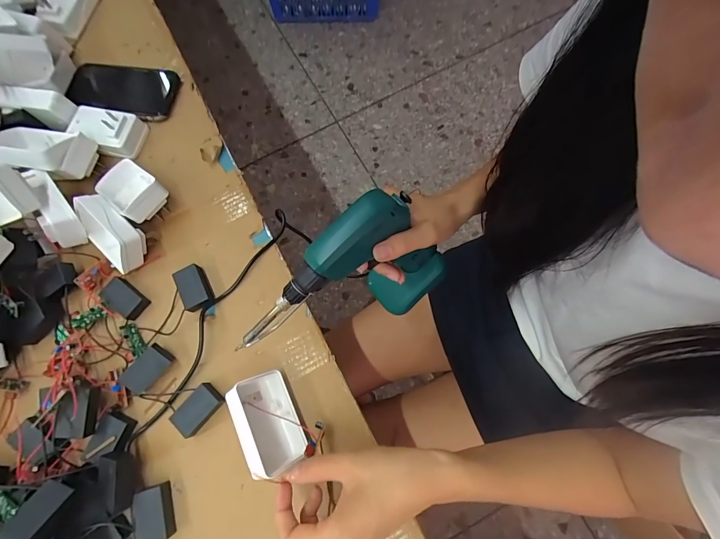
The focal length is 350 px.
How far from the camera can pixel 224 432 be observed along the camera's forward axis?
37.0 cm

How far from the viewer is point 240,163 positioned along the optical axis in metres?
1.285

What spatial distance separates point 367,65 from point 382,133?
0.276 m

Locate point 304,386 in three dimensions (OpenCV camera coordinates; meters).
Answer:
(-0.060, 0.127, 0.379)

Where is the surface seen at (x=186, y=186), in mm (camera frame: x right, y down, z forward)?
(-226, -108, 454)

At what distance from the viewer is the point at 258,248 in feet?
1.392

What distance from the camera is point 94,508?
13.36 inches

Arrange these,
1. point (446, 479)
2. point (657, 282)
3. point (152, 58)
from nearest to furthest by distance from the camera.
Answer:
point (657, 282), point (446, 479), point (152, 58)

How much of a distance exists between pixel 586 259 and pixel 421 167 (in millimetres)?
1049

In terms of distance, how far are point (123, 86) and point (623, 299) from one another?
0.685m

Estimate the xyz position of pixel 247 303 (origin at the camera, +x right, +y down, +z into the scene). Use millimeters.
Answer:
(-131, 40, 406)

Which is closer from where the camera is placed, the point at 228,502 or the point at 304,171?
the point at 228,502

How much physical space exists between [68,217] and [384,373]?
1.444ft

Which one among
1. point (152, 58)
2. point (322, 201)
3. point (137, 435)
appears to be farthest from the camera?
point (322, 201)

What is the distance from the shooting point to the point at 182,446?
0.368m

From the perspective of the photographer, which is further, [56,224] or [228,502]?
[56,224]

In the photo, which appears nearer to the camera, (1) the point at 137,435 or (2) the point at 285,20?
(1) the point at 137,435

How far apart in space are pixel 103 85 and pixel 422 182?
3.067 feet

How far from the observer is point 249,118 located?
1331 millimetres

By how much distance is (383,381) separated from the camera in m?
0.540

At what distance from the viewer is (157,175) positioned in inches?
18.00

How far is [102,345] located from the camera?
1.301 ft

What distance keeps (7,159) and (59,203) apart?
87 mm
